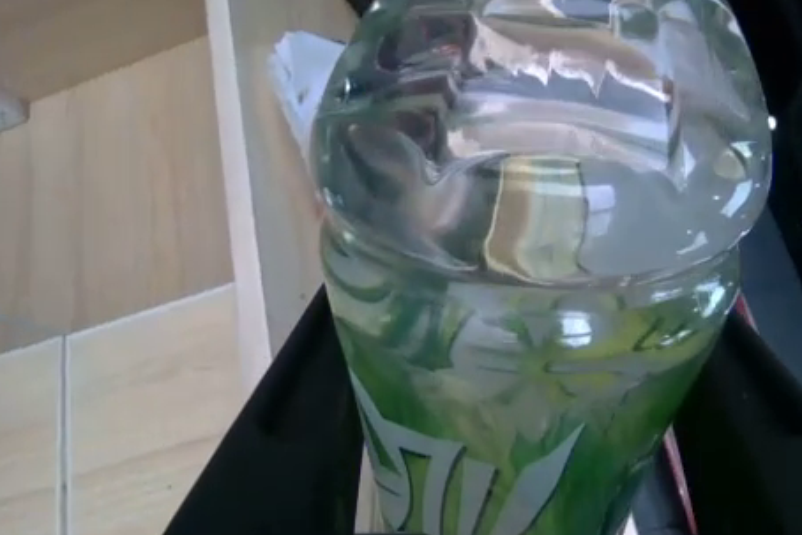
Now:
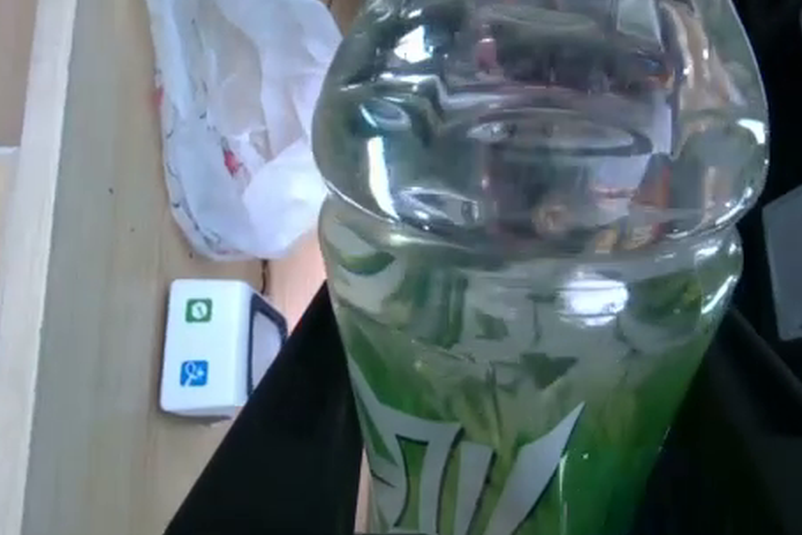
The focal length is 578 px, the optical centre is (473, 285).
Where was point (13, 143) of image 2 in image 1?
[229, 279]
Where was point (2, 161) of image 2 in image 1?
[225, 295]
